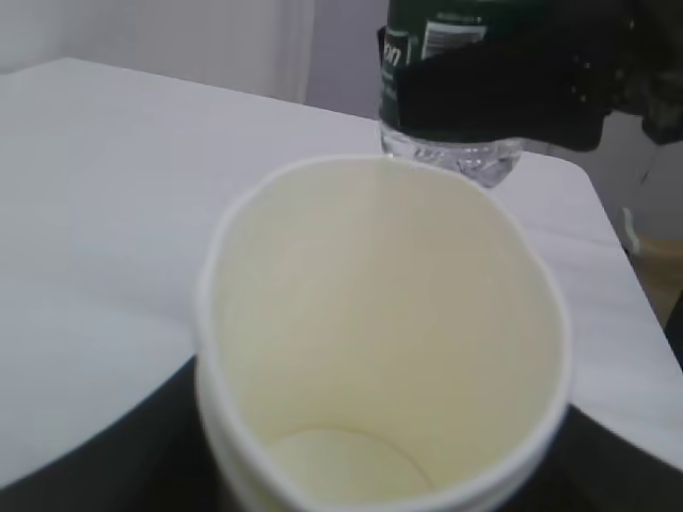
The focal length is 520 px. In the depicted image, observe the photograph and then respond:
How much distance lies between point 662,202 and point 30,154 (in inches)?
66.06

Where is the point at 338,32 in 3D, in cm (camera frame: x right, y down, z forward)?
(-0.7, -55.1, 141.1)

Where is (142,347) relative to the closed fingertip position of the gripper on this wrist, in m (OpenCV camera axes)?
(-0.090, 0.016, 0.113)

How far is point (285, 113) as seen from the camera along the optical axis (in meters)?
0.50

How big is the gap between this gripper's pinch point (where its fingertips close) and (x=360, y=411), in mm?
40

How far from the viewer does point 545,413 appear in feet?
0.27

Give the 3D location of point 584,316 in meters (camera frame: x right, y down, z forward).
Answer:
(0.134, 0.043, 0.293)

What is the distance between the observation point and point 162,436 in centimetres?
7.9

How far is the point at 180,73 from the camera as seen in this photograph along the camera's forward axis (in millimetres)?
869

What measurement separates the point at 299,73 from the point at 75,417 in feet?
4.37

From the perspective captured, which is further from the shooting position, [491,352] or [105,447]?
[491,352]

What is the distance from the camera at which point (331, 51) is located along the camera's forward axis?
144.0cm

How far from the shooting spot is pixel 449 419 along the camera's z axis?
5.05 inches

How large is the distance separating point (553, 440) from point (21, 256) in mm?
279

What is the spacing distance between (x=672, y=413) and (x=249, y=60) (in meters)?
1.05

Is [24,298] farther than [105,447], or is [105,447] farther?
[24,298]

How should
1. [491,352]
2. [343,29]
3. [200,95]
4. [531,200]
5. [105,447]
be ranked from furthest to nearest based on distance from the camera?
[343,29]
[200,95]
[531,200]
[491,352]
[105,447]

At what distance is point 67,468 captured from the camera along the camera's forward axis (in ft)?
0.23

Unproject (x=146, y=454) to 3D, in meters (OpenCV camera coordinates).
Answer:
(-0.027, 0.030, 0.074)

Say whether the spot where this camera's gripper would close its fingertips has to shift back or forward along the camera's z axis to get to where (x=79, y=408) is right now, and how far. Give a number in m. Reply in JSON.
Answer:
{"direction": "forward", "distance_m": 0.082}

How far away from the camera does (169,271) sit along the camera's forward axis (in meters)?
0.28

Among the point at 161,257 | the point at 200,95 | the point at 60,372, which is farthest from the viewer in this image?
the point at 200,95

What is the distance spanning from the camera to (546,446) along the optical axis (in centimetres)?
7.5

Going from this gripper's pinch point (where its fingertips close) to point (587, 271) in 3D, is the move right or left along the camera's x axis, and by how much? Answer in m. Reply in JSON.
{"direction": "right", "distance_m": 0.152}

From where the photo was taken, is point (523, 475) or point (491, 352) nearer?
point (523, 475)

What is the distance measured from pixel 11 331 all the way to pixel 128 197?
0.12m

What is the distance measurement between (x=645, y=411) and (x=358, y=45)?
133.3cm
